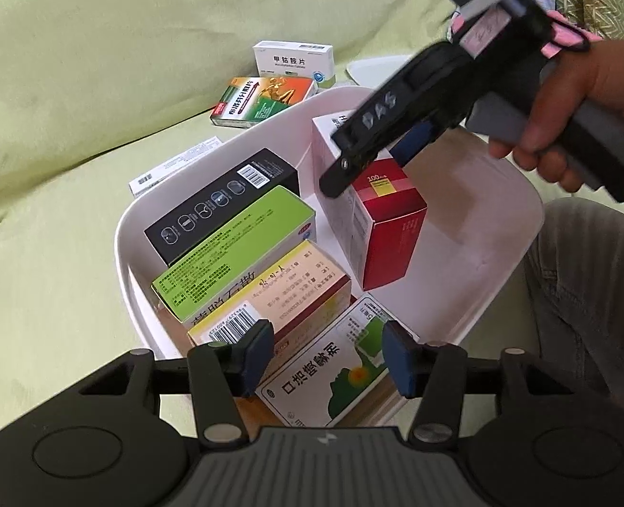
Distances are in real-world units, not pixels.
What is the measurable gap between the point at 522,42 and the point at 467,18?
3.0cm

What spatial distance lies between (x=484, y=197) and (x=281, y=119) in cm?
19.0

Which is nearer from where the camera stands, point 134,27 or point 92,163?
point 134,27

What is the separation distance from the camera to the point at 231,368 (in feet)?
0.346

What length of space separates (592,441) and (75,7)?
575mm

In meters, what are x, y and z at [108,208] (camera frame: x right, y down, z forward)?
(-0.281, -0.060, 0.434)

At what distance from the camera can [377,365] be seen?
0.782ft

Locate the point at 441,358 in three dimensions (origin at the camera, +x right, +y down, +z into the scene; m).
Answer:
(0.038, 0.031, 0.098)

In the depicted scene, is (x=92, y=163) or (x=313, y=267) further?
(x=92, y=163)

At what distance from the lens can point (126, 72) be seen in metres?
0.418

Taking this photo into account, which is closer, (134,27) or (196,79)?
(134,27)

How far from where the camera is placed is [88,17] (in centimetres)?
32.8

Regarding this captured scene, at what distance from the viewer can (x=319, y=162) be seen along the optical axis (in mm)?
318

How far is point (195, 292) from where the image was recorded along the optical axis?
0.219 m

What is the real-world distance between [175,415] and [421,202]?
27.2 cm

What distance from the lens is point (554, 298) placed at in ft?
1.055

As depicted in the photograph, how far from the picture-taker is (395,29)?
60.5 cm

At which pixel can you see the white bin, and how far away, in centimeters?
(137, 220), 24.7 centimeters
